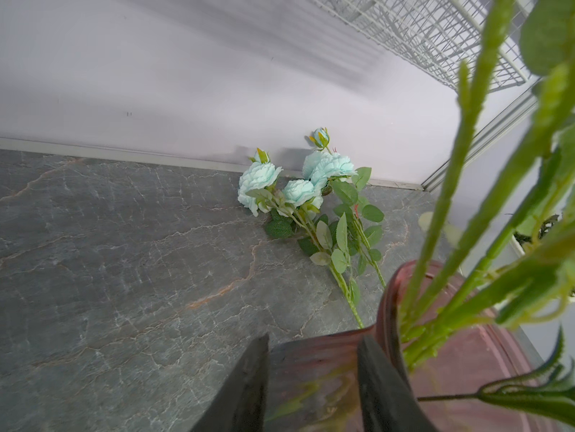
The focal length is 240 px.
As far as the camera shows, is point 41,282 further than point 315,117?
No

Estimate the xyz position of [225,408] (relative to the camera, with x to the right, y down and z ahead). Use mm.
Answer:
(-15, 44, 61)

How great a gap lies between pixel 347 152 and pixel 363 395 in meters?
0.474

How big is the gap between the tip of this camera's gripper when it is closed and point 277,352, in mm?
200

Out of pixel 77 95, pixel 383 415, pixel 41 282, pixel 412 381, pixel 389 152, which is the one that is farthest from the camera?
pixel 389 152

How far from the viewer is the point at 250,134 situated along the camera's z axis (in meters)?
0.402

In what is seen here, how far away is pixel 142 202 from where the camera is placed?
309 millimetres

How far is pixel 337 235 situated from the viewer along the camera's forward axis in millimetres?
341

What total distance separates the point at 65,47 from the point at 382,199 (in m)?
0.558

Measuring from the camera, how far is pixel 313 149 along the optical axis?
47.1 cm

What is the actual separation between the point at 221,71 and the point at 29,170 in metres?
0.229

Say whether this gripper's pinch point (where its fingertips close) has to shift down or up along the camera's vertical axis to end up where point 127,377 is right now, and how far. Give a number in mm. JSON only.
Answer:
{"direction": "down", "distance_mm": 79}

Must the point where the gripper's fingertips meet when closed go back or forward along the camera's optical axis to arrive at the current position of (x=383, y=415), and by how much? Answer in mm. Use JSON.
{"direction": "back", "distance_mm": 29}

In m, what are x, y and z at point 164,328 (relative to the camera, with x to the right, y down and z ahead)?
(-0.119, 0.103, 0.249)

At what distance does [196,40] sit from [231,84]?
0.200 feet

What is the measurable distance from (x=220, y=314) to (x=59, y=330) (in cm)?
13.1

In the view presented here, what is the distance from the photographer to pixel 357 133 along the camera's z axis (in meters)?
0.480

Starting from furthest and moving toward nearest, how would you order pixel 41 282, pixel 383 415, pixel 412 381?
pixel 41 282, pixel 412 381, pixel 383 415

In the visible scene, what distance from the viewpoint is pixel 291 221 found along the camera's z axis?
38.2 centimetres

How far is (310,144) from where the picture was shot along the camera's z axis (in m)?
0.459

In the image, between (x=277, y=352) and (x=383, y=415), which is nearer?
(x=383, y=415)

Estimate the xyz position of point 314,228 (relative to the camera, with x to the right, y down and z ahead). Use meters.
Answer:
(0.042, 0.017, 0.363)

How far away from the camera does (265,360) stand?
0.083 m

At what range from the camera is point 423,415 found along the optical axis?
5.8 centimetres

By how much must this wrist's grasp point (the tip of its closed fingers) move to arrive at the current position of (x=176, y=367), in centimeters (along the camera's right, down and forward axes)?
(-11.0, 8.2, 14.1)

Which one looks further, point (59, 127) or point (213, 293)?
point (59, 127)

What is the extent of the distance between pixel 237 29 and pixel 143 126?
0.557ft
